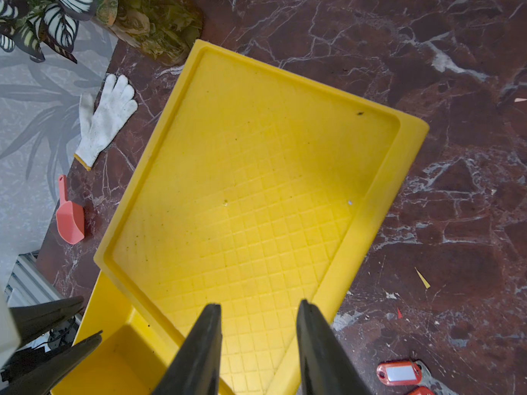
[request] to reach the yellow plastic drawer at (275, 161) the gripper should move how much each direction in its frame
Use cm. No need to be exact. Answer in a sentence.
[reply] Relative to the gripper's fingertips, the yellow plastic drawer at (275, 161) is positioned 1 cm right, 1 cm up and 10 cm forward.
